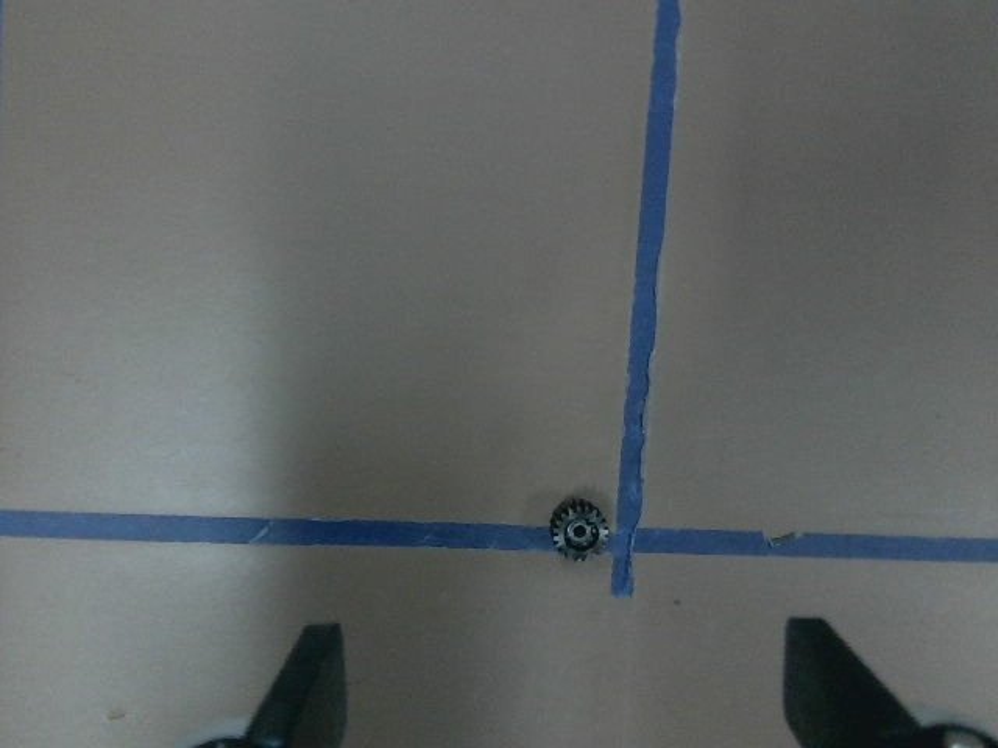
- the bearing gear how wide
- About 21 millimetres.
